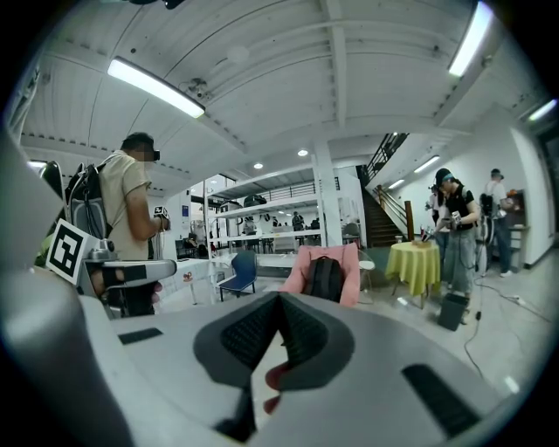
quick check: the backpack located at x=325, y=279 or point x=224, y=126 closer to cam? backpack located at x=325, y=279
